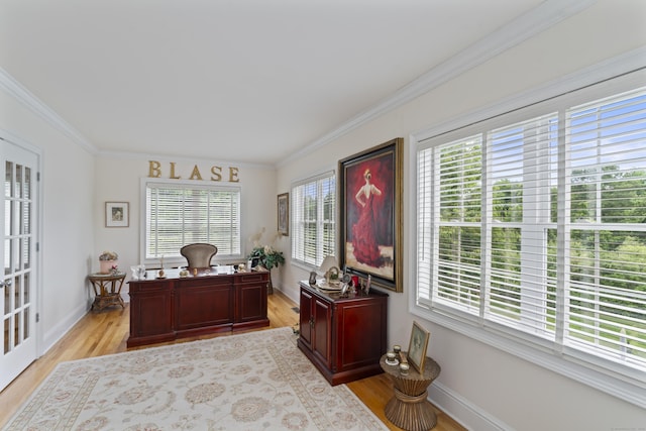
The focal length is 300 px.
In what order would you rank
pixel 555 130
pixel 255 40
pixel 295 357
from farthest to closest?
1. pixel 295 357
2. pixel 255 40
3. pixel 555 130

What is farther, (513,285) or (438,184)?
(438,184)

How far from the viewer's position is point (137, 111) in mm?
3346

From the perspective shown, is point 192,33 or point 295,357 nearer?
point 192,33

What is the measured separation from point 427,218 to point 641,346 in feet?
4.70

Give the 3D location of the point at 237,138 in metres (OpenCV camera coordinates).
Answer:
(-1.26, -1.13, 4.47)

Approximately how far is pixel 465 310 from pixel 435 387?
2.35ft

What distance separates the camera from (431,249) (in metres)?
2.52

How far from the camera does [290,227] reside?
18.7 feet

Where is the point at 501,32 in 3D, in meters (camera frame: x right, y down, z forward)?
(1.10, -1.13, 1.87)

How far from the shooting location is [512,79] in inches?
74.6

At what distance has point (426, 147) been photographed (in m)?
2.55

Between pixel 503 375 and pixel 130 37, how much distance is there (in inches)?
127

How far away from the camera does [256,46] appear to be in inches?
82.0

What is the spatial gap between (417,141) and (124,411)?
321cm

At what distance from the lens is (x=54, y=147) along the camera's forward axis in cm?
356

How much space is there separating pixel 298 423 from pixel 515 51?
2.89 meters

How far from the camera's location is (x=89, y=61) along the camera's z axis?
7.45ft

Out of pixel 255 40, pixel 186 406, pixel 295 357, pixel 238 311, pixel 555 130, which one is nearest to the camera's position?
pixel 555 130

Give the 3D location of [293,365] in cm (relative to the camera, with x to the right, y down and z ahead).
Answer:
(-30, 152, 307)

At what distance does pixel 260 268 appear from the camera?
4359 mm

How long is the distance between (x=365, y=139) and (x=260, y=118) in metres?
1.27

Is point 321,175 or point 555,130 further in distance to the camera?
point 321,175
